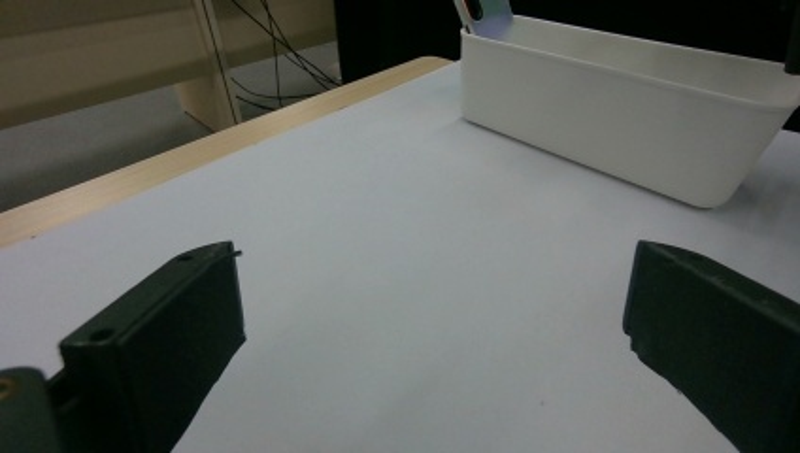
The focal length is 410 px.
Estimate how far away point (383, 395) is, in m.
0.22
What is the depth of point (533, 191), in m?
0.36
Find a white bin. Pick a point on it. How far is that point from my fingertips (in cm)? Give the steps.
Where the fingertips would meet: pixel (434, 253), depth ~ 11.4 cm
White bin: pixel (665, 114), depth ~ 31.2 cm
Ahead = object depth - fingertip depth = 31.2 - 11.4 = 19.8 cm
Right of the fingertips ~ 19.4 cm
Down from the fingertips ~ -9.4 cm
Distance = sqrt(ahead**2 + right**2 + down**2) = sqrt(19.8**2 + 19.4**2 + (-9.4)**2) = 29.3 cm
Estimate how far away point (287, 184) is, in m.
0.37
